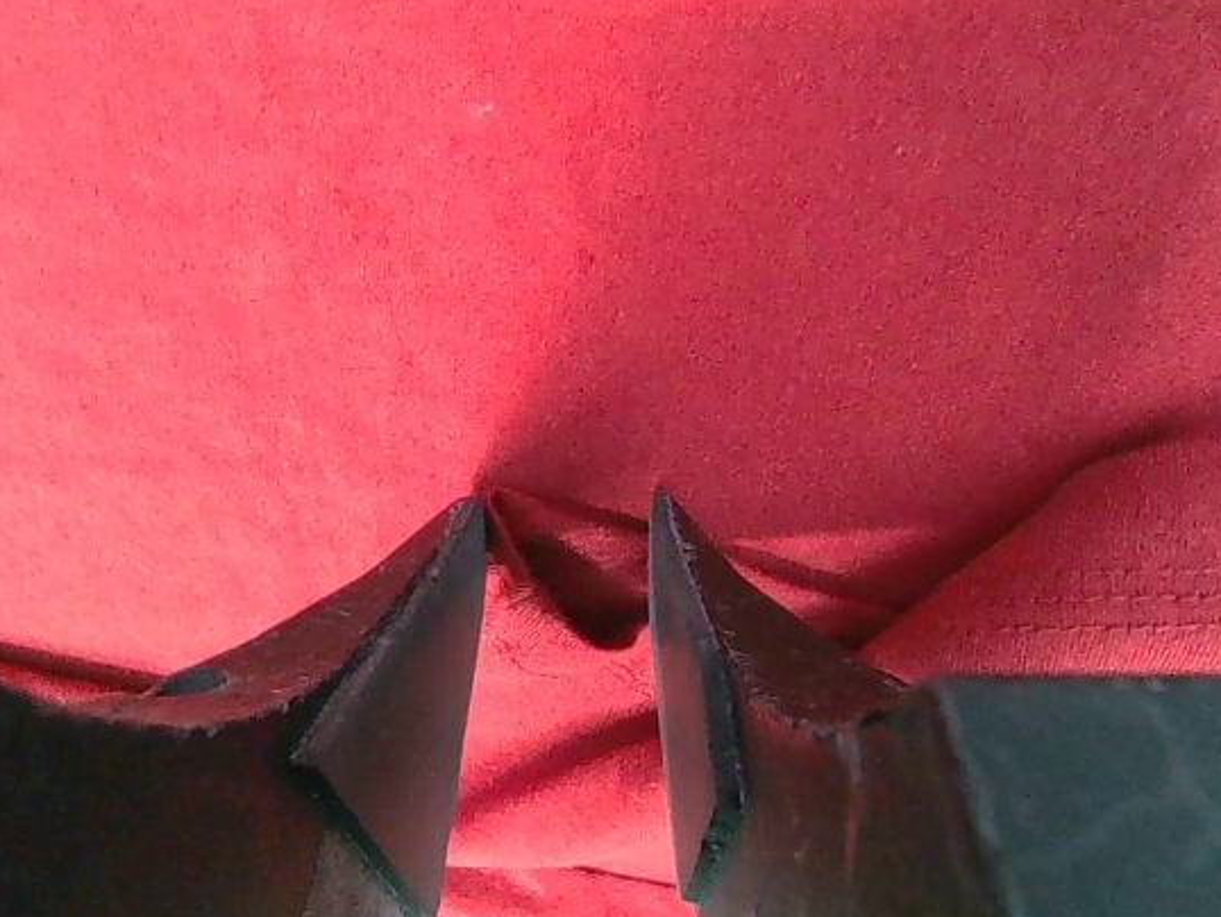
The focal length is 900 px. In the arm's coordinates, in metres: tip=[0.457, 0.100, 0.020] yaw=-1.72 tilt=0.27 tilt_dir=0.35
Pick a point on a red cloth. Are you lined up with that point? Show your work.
Red cloth: at (845, 207)
Going straight down, the gripper lands at: (563, 519)
Error right in the image ≈ 0.038 m
Error up in the image ≈ 0.057 m
Image right, in the arm's axes = (cos(yaw), sin(yaw)) = (cos(-1.72), sin(-1.72)) = (-0.149, -0.989)
Image up, in the arm's axes = (-sin(yaw), cos(yaw)) = (0.989, -0.149)
Move = error right * image right + error up * image up = 0.038 * (-0.149, -0.989) + 0.057 * (0.989, -0.149) = (0.051, -0.046) m
Goal = tip + move = (0.457, 0.100) + (0.051, -0.046) = (0.508, 0.054) m
Length of the move = sqrt(0.051^2 + (-0.046)^2) = 0.069 m
Lined up (within 0.02 m)? 0.069 >= 0.02, so no
